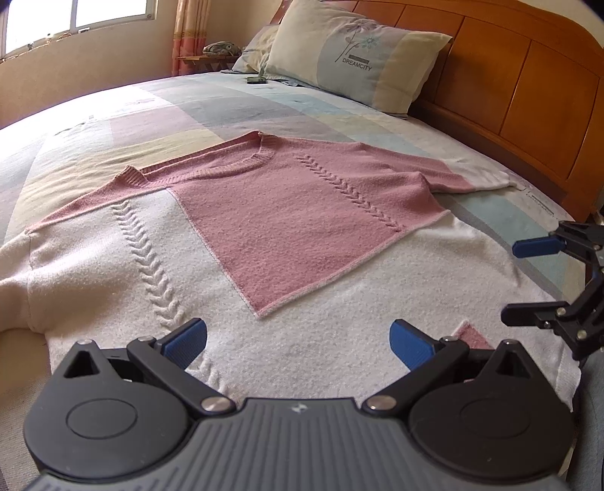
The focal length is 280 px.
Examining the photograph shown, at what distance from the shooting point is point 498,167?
1.978ft

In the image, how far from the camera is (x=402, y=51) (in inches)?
25.16

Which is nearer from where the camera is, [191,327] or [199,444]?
[199,444]

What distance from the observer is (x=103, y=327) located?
154 mm

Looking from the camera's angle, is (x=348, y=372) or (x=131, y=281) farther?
(x=131, y=281)

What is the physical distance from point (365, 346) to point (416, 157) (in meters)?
0.426

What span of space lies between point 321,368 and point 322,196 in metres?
0.200

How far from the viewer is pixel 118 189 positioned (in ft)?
0.904

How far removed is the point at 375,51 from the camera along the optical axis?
676 millimetres

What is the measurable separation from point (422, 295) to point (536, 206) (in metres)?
0.506

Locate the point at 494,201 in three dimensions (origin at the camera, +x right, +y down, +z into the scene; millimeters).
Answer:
(352, -96, 413)

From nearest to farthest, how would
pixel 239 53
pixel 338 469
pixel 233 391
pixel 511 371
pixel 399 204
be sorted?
pixel 338 469 < pixel 511 371 < pixel 233 391 < pixel 399 204 < pixel 239 53

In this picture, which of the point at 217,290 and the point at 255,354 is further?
the point at 217,290

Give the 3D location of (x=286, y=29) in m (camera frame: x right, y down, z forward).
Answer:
(-0.048, -0.868, 0.827)

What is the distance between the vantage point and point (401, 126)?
664mm

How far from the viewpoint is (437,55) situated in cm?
62.8

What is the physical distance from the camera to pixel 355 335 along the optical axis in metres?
0.185

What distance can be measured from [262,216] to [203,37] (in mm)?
2291

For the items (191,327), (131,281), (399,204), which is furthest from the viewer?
(399,204)

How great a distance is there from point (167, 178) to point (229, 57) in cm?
157.8

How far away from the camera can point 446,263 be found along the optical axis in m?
0.256

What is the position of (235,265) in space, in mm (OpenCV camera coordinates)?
(-50, 8, 218)

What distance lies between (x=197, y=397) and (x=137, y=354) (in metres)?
0.032
